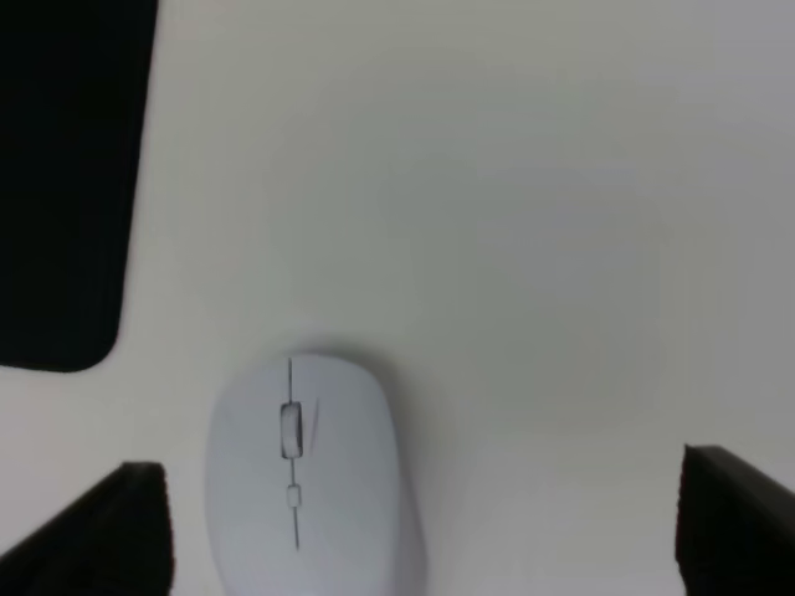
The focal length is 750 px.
Measure the gap from the fingertips to the mouse seen at (303, 472). Report lengths in centimetres.
11.3
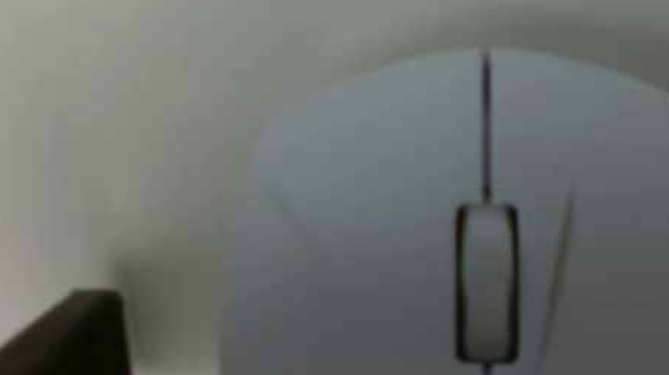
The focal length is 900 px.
Measure the gap from the fingertips to the mouse seen at (491, 257). Report lengths in centimetres.
2.7
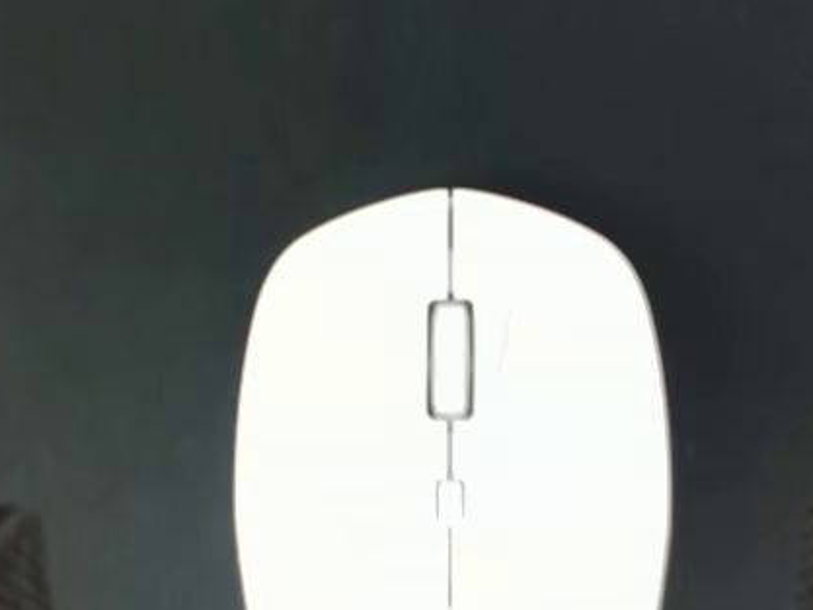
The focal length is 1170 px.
Measure the gap from the fingertips to the mouse seen at (453, 445). Report lengths in centimetres.
3.8
